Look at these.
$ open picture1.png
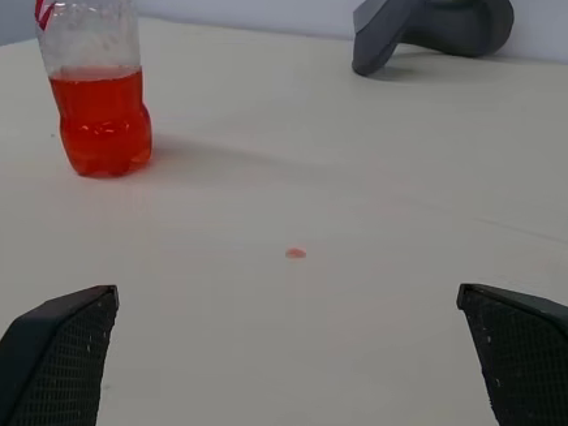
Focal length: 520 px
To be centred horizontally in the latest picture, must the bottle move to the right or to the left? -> right
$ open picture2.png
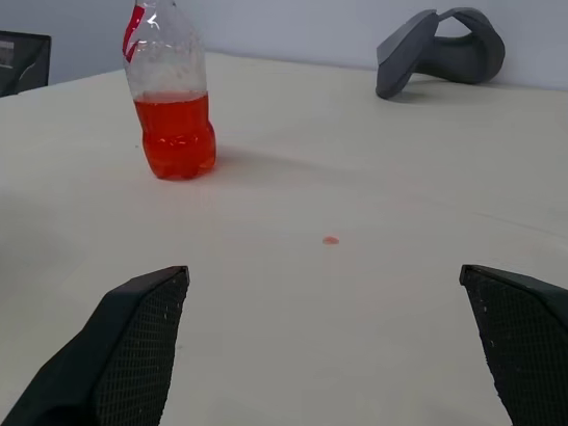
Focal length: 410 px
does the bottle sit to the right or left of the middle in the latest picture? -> left
